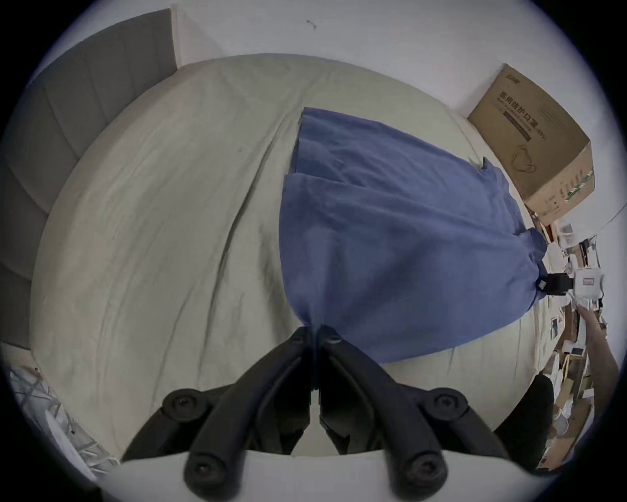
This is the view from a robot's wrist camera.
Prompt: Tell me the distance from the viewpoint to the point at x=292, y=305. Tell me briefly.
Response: Somewhere near 14.2 centimeters.

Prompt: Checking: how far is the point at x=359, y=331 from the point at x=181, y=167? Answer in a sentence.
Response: My estimate is 26.4 centimeters.

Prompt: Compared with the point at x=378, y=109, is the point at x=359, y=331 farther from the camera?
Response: No

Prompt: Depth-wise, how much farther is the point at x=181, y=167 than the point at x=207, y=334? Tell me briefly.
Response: 5.2 centimeters, approximately.

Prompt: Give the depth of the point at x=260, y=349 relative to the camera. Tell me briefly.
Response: Roughly 12.6 centimeters from the viewpoint.

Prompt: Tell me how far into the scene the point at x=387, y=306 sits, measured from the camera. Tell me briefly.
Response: 15.6 centimeters from the camera.

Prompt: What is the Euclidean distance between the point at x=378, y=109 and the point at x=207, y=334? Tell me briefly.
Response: Somewhere around 47.1 centimeters.

